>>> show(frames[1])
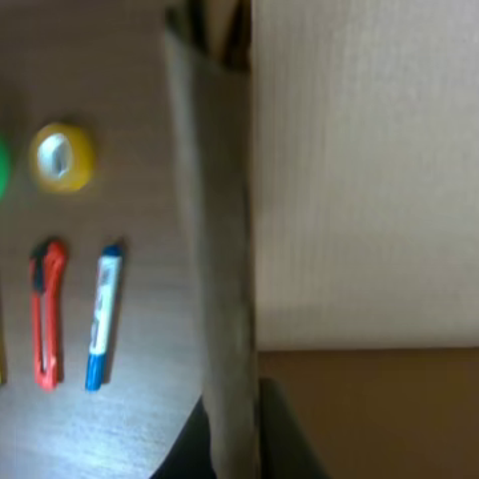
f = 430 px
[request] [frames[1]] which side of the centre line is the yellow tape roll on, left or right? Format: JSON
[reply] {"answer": "left"}
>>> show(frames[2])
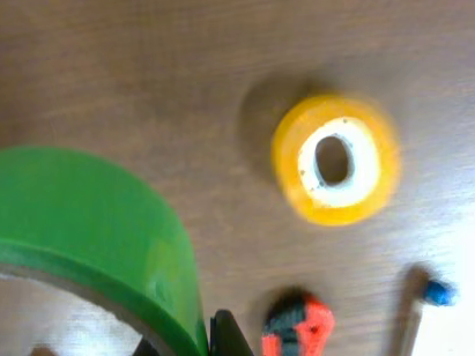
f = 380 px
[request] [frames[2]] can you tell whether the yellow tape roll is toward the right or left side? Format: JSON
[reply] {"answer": "right"}
